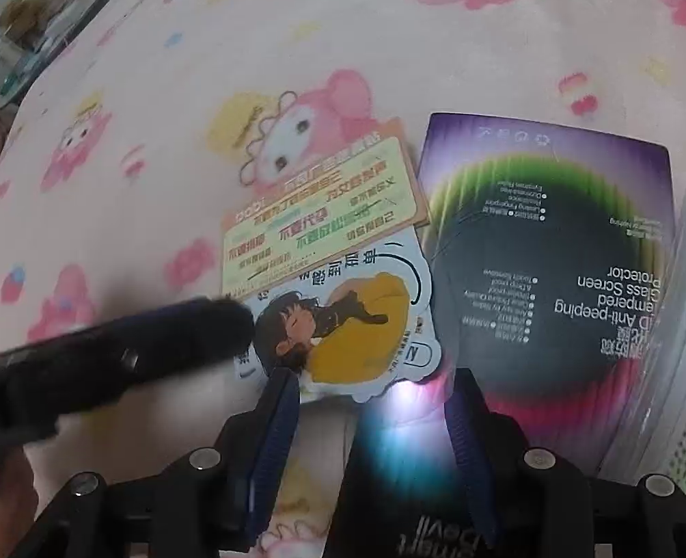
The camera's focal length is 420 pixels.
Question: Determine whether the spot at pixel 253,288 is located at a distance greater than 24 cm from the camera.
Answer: No.

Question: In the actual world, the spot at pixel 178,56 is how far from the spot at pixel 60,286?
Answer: 18.8 cm.

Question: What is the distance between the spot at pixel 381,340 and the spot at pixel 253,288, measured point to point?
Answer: 6.1 cm.

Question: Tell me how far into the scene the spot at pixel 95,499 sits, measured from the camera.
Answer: 6.7 cm.

